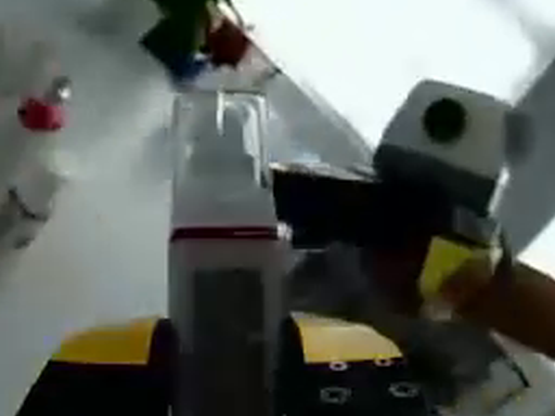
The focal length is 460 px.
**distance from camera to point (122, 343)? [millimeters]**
Around 98 millimeters

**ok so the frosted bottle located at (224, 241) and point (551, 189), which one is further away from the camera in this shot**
Point (551, 189)

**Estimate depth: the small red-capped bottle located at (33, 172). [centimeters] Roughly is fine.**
Around 26 centimeters

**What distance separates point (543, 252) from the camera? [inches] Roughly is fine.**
Around 88 inches

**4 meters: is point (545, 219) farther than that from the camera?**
No

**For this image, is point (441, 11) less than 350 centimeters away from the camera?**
Yes

